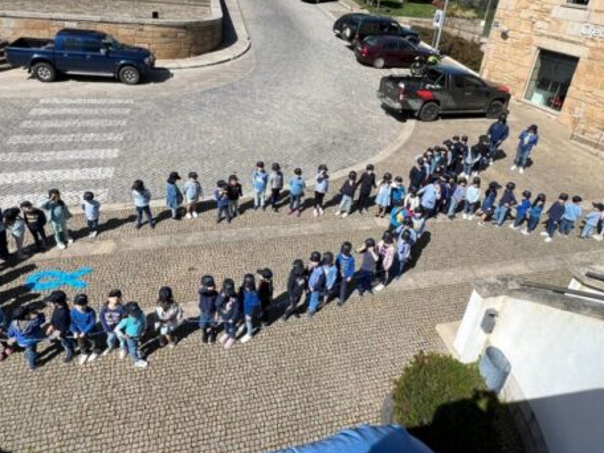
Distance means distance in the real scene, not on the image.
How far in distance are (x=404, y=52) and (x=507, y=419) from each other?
706 inches

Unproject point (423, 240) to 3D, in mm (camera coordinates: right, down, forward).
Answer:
(2700, 249, 9693)

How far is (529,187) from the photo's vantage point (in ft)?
40.0

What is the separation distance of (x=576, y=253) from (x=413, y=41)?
16.6 m

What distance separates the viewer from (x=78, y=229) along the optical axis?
8806 mm

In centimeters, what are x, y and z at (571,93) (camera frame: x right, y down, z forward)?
(1047, -521, 1606)

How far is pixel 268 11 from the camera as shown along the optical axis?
27.6m

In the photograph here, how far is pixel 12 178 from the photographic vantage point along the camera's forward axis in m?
9.97

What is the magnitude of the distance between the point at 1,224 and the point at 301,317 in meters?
5.36

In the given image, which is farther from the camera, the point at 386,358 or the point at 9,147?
the point at 9,147

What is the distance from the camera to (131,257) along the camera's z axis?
824cm

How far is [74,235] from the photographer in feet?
28.4

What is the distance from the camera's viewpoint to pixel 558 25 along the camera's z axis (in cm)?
1593

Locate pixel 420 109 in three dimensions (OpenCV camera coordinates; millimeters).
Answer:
(4281, -4273, 15032)

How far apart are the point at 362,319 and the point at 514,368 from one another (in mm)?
2350

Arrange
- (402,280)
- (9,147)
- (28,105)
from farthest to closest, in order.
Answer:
(28,105), (9,147), (402,280)

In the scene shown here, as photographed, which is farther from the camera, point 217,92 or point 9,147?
point 217,92

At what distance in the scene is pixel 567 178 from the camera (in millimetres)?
12963

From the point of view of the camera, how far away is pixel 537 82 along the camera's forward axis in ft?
58.1

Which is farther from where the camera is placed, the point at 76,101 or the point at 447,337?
the point at 76,101

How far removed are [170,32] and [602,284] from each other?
58.0ft

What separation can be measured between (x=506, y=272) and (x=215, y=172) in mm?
7131

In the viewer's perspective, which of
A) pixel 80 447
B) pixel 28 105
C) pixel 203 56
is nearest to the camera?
pixel 80 447
